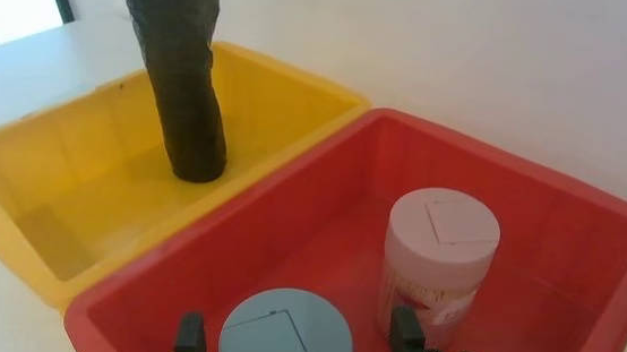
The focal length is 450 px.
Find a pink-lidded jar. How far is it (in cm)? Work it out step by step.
Pixel: (437, 257)
Endpoints: (386, 240), (480, 285)
Span in the image = sqrt((480 - 386)^2 + (285 - 240)^2) = 104 px
Actual span: about 4.8 cm
Depth = focal length * actual span / span in the image = 450 * 4.8 / 104 = 20.8 cm
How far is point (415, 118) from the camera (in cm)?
30.6
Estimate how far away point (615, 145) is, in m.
0.278
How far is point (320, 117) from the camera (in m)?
0.357
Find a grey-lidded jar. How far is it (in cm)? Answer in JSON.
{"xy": [285, 348], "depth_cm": 16.7}
